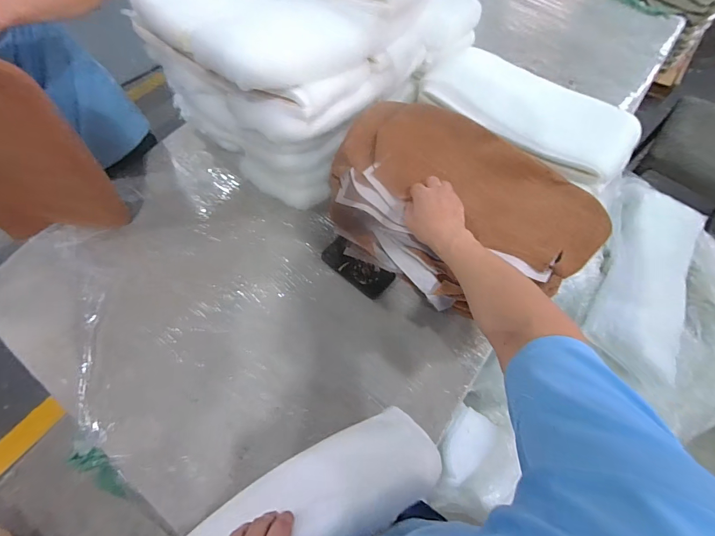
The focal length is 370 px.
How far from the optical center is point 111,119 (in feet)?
2.85

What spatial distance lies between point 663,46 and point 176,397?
70.27 inches

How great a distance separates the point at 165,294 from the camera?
80.9cm

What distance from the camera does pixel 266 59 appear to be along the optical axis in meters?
0.60

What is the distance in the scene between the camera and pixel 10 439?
4.532ft

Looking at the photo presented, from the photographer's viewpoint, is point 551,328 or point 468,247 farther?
point 468,247

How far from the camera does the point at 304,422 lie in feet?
2.24

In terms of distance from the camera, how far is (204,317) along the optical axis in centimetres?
79.1

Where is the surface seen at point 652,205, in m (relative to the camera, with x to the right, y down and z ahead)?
(0.898, -0.190, 1.125)

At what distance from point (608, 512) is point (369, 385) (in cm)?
52.3

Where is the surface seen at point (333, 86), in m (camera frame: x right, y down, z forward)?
(-0.043, -0.328, 0.667)

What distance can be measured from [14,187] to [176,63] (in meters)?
0.39

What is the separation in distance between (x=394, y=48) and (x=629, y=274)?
2.688 feet

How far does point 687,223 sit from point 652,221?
0.10 meters

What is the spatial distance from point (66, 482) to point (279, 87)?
152.4cm

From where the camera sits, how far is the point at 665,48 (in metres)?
1.23

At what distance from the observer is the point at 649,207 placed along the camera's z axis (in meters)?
1.13

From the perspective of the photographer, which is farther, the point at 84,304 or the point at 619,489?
the point at 84,304

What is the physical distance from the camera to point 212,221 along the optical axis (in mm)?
891

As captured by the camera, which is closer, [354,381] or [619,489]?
[619,489]

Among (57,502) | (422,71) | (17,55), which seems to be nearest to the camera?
(17,55)

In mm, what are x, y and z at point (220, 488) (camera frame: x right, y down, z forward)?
(-235, 379, 635)

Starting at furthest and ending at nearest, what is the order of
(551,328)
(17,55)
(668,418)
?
(668,418) → (17,55) → (551,328)
